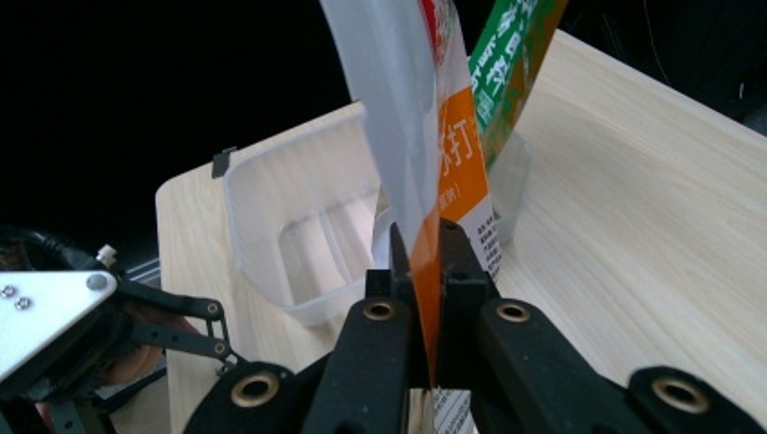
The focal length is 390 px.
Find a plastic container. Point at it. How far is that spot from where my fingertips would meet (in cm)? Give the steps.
Where the fingertips would meet: at (414, 240), depth ≈ 11.2 cm
Plastic container: at (303, 188), depth ≈ 39.3 cm
Ahead = object depth - fingertip depth = 39.3 - 11.2 = 28.1 cm
Right of the fingertips ≈ -8.9 cm
Down from the fingertips ≈ -3.5 cm
Total distance = sqrt(ahead^2 + right^2 + down^2) = sqrt(28.1^2 + (-8.9)^2 + (-3.5)^2) = 29.7 cm
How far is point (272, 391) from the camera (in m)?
0.055
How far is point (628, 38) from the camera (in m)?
1.290
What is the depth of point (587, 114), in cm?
44.8
